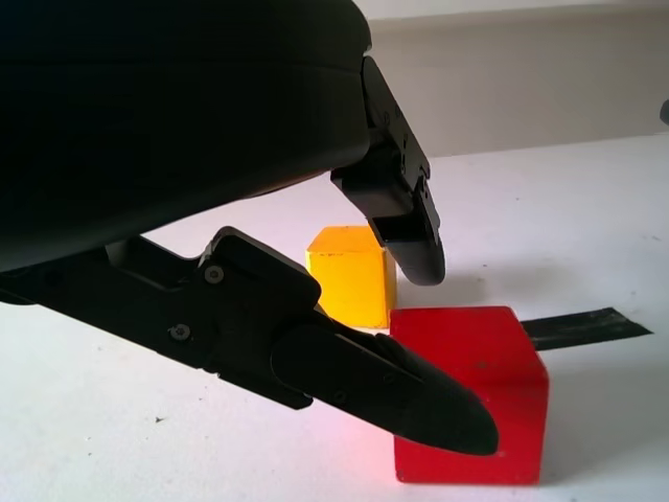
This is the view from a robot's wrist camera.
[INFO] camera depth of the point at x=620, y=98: 61.9 cm.
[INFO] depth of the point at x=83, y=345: 25.3 cm.
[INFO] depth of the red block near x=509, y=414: 13.5 cm.
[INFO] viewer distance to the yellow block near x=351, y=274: 23.8 cm.
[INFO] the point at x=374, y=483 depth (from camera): 15.5 cm.
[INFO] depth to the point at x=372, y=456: 16.6 cm.
